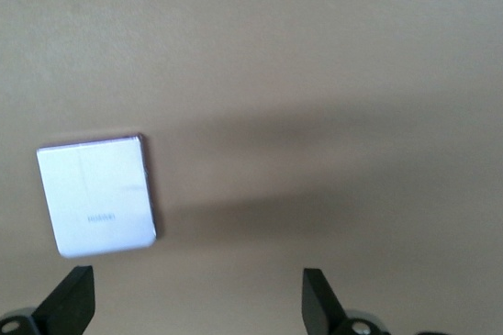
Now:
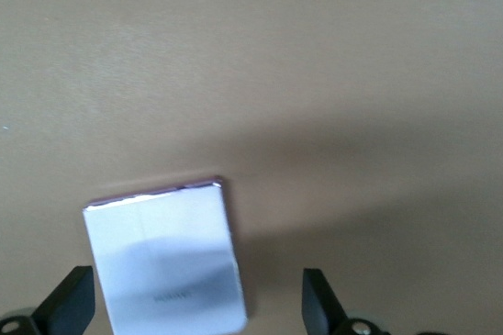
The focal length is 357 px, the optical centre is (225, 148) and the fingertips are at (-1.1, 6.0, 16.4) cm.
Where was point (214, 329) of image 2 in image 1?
[131, 243]
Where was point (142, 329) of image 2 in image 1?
[77, 240]
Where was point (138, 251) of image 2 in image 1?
[77, 184]
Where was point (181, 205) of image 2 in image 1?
[110, 152]
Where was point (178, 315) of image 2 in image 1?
[105, 231]
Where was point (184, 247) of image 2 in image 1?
[111, 182]
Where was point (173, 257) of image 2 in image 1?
[102, 189]
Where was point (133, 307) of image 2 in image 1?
[71, 224]
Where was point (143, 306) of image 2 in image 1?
[79, 223]
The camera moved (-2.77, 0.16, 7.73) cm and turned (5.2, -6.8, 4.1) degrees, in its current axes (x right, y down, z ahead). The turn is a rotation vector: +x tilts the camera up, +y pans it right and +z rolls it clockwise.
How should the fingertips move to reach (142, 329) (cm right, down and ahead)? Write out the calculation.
Same point in image 1: (77, 240)
Lens distortion: small
Without the rotation = (77, 240) rotated by (-5.2, 6.8, -4.1) degrees = (129, 280)
Disparity in y = 280 - 329 = -49 px
Pixels from centre = 280 - 148 = 132 px
Depth = (focal length * move down - pixels from centre * move ahead) / disparity = (357 * 0.16 - 132 * 7.73) / (-49) = (57.12 - 1020.36) / (-49) = -963.24 / (-49) = 19.7 cm
Right of the camera = (x - centre x) * depth / focal length = (142 - 225) * 19.7 / 357 = -4.6 cm
Down from the camera = (y - centre y) * depth / focal length = (329 - 148) * 19.7 / 357 = 10.0 cm
Offset = (right, down, depth) - fingertips = (-4.6, 10.0, 19.7) - (-1.1, 6.0, 16.4) = (-3.5, 4.0, 3.3) cm
Between the fingers? no
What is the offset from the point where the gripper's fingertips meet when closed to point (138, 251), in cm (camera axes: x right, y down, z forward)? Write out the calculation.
Same point in image 1: (77, 184)
Lens distortion: small
Without the rotation = (77, 184) rotated by (-5.2, 6.8, -4.1) degrees = (127, 224)
Disparity in y = 224 - 251 = -27 px
Pixels from centre = 224 - 148 = 76 px
Depth = (focal length * move down - pixels from centre * move ahead) / disparity = (357 * 0.16 - 76 * 7.73) / (-27) = (57.12 - 587.48) / (-27) = -530.36 / (-27) = 19.6 cm
Right of the camera = (x - centre x) * depth / focal length = (138 - 225) * 19.6 / 357 = -4.8 cm
Down from the camera = (y - centre y) * depth / focal length = (251 - 148) * 19.6 / 357 = 5.7 cm
Offset = (right, down, depth) - fingertips = (-4.8, 5.7, 19.6) - (-1.1, 6.0, 16.4) = (-3.7, -0.3, 3.2) cm
Between the fingers? no
